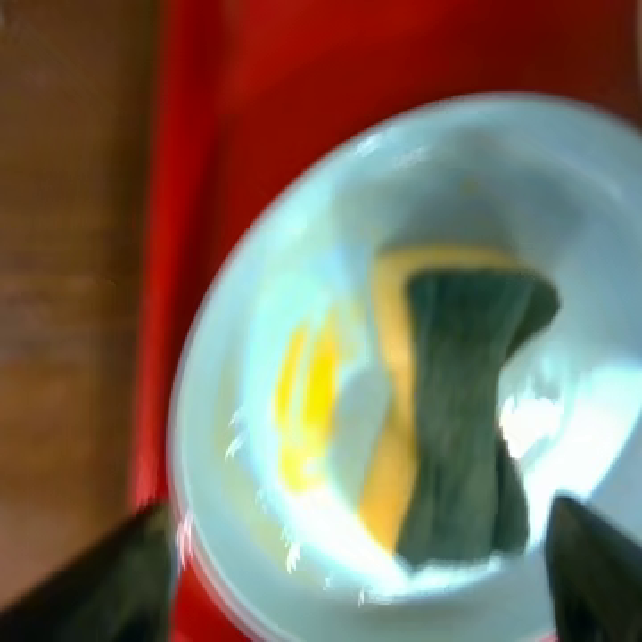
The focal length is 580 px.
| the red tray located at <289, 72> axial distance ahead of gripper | 10 cm |
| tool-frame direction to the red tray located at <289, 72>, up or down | up |
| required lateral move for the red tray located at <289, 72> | left |
